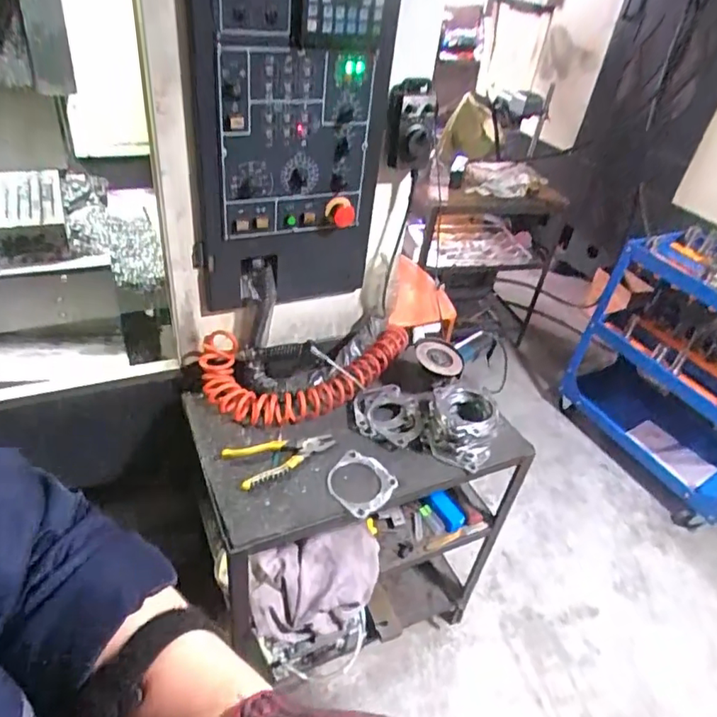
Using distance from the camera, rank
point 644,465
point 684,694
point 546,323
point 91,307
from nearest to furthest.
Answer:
point 91,307 < point 684,694 < point 644,465 < point 546,323

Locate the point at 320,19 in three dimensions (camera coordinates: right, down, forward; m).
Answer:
(-0.050, -0.444, 0.718)

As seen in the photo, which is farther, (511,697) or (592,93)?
(592,93)

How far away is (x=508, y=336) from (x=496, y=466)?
1.51 metres

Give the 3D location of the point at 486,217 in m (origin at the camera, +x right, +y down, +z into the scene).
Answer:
(0.519, -0.570, 2.220)

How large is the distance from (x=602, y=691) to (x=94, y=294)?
1560 mm

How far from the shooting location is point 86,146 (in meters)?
1.67

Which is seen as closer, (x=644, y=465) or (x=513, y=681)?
(x=513, y=681)

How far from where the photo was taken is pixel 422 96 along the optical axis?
894mm

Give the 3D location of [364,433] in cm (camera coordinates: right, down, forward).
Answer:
(1.1, 14.3, 103.8)

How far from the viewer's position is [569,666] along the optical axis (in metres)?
1.44

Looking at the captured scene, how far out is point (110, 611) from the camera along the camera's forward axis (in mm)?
302

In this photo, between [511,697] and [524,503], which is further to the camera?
[524,503]

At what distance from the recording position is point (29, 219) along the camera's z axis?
44.86 inches

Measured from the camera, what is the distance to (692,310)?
188.2 cm

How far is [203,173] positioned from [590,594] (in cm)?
149.6

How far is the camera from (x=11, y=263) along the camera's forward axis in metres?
1.10

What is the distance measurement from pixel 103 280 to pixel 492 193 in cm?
142.1

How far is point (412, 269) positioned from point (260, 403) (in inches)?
39.21

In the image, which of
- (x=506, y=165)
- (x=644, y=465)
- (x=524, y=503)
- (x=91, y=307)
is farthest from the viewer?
(x=506, y=165)

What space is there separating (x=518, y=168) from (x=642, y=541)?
140.9 centimetres

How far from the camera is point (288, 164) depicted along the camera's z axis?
0.86 meters

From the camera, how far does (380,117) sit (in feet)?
2.87
